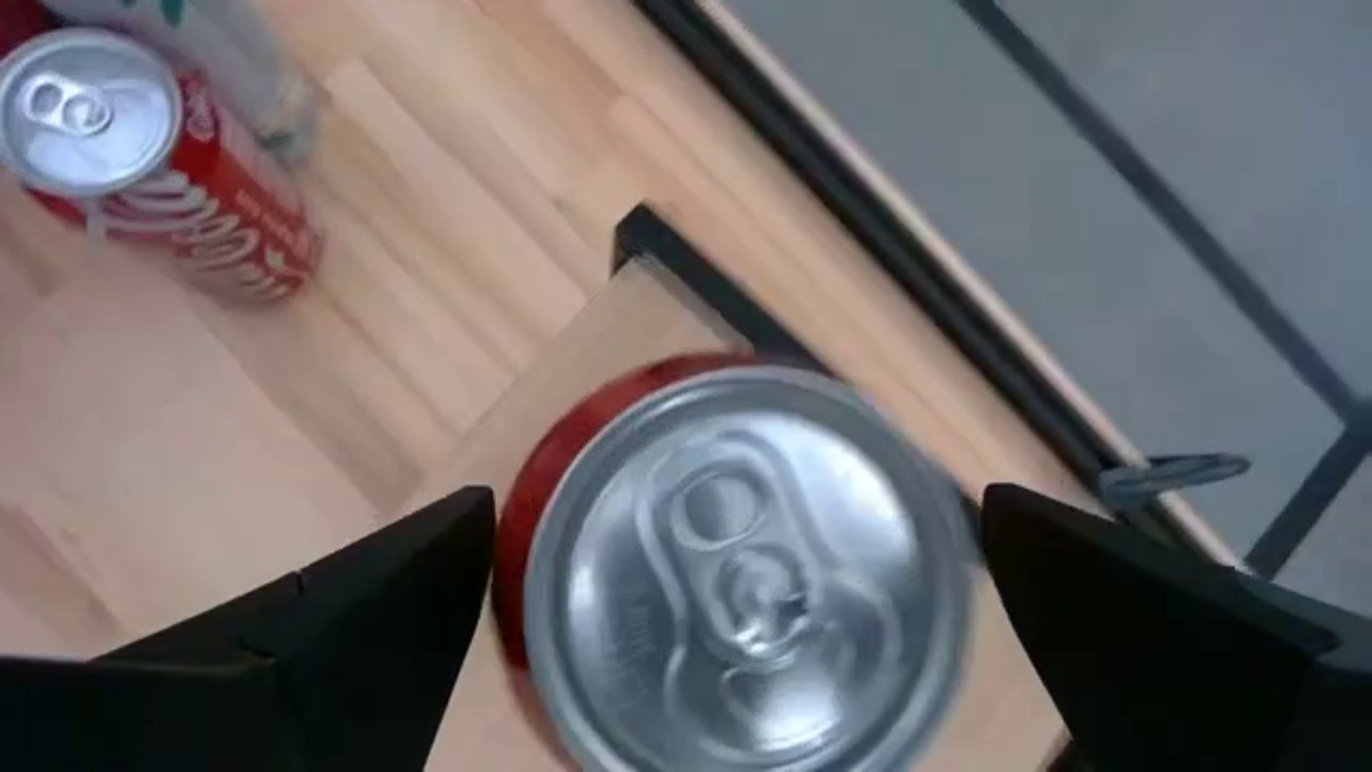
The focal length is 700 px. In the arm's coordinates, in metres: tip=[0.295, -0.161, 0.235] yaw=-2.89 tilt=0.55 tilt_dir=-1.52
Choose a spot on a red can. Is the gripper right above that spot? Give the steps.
Red can: pixel (738, 569)
Spot straight below the gripper: (747, 510)
Gap right in the picture ≈ -0.003 m
Gap up in the picture ≈ -0.008 m
Picture right, in the arm's axes = (cos(yaw), sin(yaw)) = (cos(-2.89), sin(-2.89)) = (-0.969, -0.249)
Picture up, in the arm's axes = (-sin(yaw), cos(yaw)) = (0.249, -0.969)
Move = gap right × picture right + gap up × picture up = -0.003 × (-0.969, -0.249) + (-0.008) × (0.249, -0.969) = (0.001, 0.008) m
New position = tip + move = (0.295, -0.161) + (0.001, 0.008) = (0.296, -0.153) m
Distance to move = √(0.001² + 0.008²) = 0.008 m
Lined up (within 0.02 m)? 0.008 < 0.02, so yes
